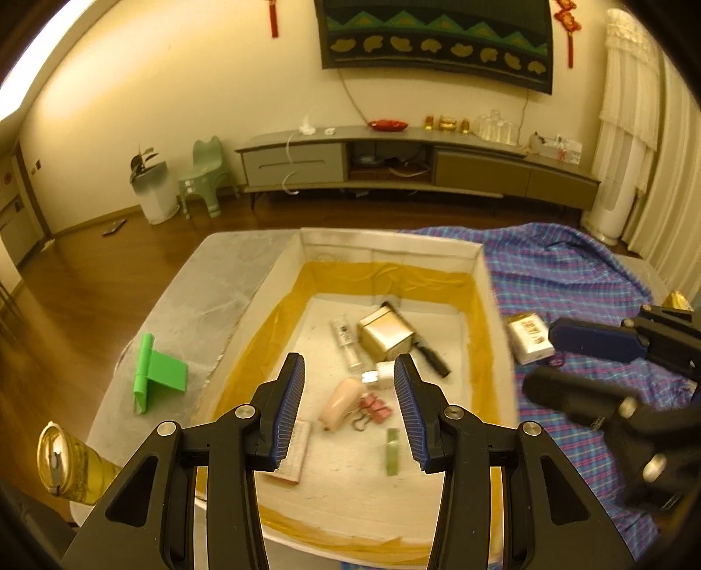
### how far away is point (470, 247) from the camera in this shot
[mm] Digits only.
286

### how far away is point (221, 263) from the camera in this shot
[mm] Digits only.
503

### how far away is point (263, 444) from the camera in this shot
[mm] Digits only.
75

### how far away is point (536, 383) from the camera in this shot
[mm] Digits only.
86

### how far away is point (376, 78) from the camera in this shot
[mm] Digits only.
1256

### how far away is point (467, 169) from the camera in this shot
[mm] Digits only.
1257

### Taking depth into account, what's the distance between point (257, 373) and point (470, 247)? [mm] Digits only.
272

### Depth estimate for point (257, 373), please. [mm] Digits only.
262

